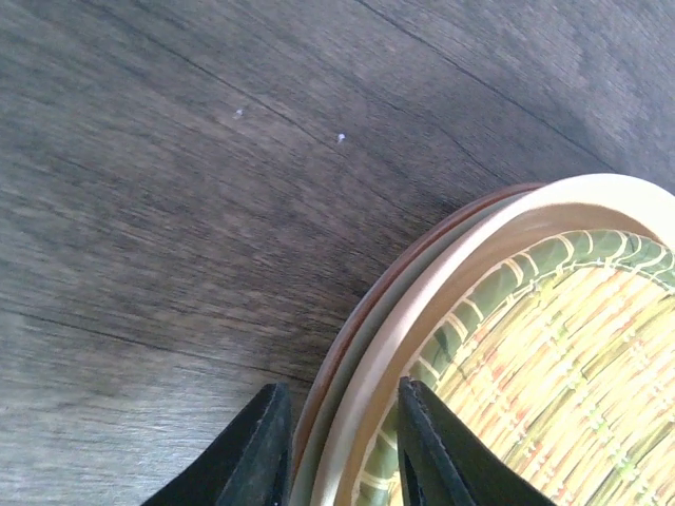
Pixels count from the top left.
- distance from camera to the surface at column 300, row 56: 0.12 metres
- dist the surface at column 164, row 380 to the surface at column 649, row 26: 0.25 metres
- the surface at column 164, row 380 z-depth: 0.11 metres
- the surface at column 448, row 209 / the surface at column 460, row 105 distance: 0.04 metres
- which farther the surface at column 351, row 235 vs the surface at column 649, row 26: the surface at column 649, row 26
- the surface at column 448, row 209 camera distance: 0.14 metres
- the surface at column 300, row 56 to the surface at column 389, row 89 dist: 0.03 metres
